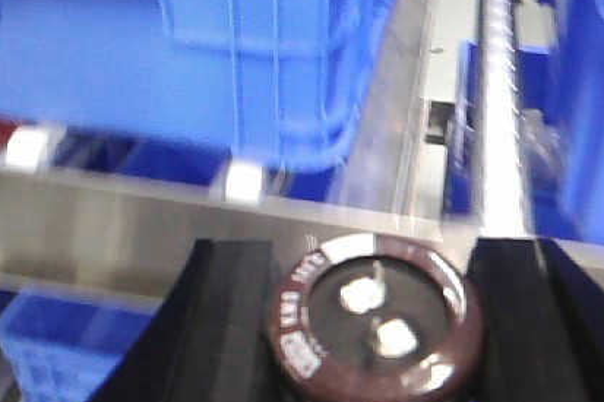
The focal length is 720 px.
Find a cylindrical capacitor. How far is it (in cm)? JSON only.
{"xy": [375, 320], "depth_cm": 9.3}
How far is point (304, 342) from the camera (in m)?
0.09
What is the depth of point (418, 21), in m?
0.63
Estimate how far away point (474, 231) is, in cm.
41.5
